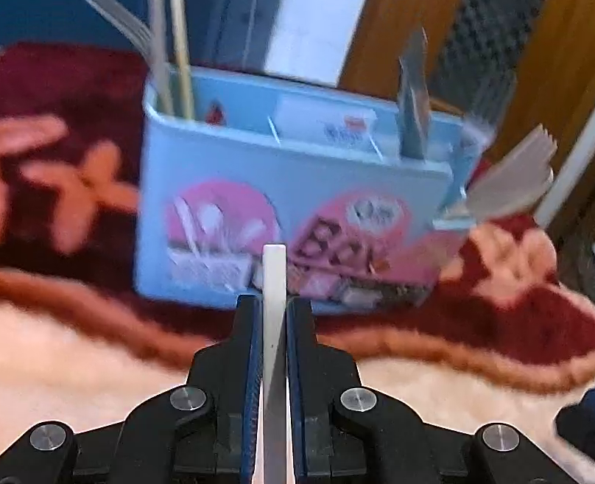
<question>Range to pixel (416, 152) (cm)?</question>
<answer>20.6 centimeters.</answer>
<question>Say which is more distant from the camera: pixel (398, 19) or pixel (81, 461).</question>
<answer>Pixel (398, 19).</answer>
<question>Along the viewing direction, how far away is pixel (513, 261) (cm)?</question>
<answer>37.0 centimeters.</answer>
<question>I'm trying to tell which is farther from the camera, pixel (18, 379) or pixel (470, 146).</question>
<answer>Pixel (470, 146).</answer>
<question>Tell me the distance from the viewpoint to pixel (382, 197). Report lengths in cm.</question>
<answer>21.2 centimeters.</answer>
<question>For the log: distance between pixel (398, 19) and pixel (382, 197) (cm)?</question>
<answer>129.8 centimeters.</answer>
